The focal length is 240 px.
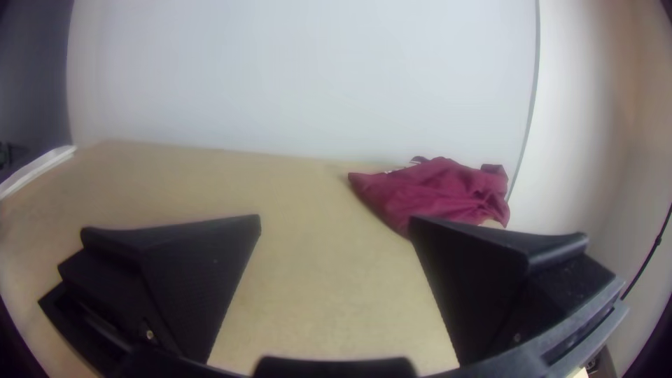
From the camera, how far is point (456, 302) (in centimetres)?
6.3

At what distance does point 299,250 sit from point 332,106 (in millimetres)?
449

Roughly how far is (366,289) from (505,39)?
0.746m

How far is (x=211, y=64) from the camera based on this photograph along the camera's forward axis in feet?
2.045

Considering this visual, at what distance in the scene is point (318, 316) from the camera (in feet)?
0.627

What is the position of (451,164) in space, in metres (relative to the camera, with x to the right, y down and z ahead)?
(0.235, 0.007, 0.453)

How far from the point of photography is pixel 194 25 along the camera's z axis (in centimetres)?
57.8

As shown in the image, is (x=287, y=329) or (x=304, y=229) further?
(x=304, y=229)

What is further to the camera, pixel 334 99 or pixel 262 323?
pixel 334 99

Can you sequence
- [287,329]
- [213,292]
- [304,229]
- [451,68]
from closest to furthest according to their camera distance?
[213,292] → [287,329] → [304,229] → [451,68]

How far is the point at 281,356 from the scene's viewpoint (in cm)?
14.3

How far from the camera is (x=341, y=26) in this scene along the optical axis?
0.566 m

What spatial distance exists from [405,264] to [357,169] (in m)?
0.291

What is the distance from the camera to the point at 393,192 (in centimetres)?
36.5

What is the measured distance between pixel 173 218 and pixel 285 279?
8.27 inches

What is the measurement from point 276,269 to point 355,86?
1.669 ft

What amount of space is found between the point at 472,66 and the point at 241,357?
2.507 feet

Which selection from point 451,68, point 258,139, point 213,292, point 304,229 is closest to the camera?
point 213,292

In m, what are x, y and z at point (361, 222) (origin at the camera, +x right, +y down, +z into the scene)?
(0.037, 0.091, 0.346)

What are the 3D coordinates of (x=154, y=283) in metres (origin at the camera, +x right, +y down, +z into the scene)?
(-0.044, 0.030, 0.040)

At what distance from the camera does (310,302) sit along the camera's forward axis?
20.7 cm

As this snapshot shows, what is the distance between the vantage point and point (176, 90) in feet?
2.166

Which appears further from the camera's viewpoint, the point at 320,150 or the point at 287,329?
the point at 320,150
